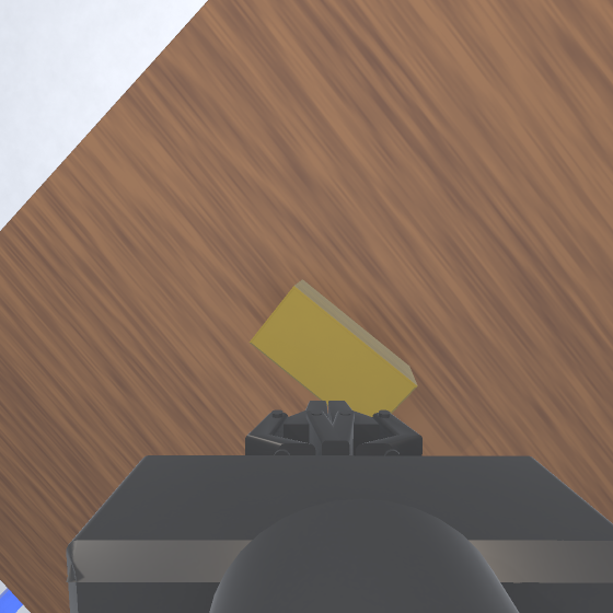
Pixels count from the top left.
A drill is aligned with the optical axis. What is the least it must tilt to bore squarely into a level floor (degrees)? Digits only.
13
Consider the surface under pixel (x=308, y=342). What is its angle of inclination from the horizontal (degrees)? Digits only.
0
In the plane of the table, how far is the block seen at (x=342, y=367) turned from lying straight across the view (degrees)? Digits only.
38
